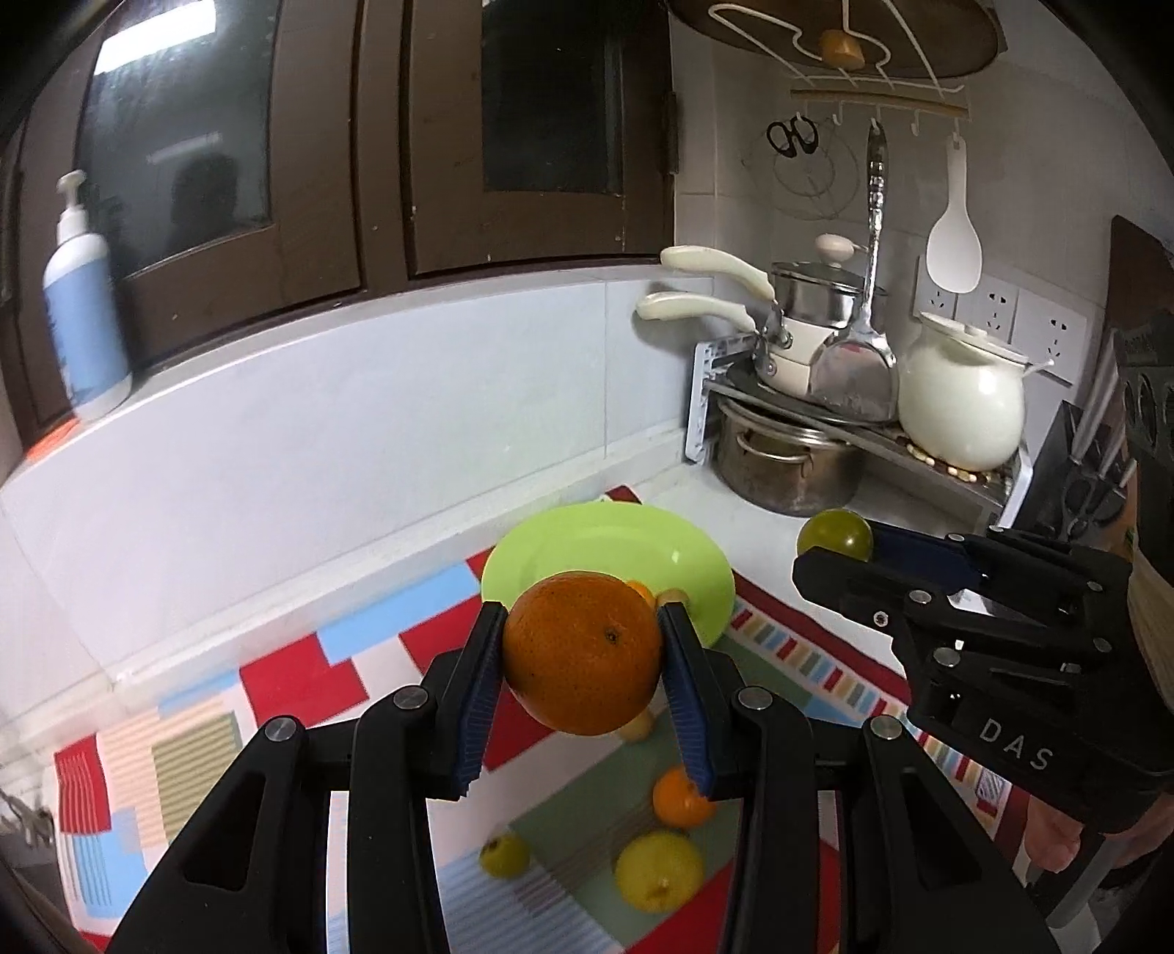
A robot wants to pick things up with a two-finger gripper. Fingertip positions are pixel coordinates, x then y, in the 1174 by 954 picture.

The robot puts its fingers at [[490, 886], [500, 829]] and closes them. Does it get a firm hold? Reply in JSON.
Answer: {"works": true}

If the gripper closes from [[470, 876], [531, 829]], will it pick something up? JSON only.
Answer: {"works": true}

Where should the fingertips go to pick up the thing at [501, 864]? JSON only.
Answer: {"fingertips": [[473, 881], [539, 835]]}

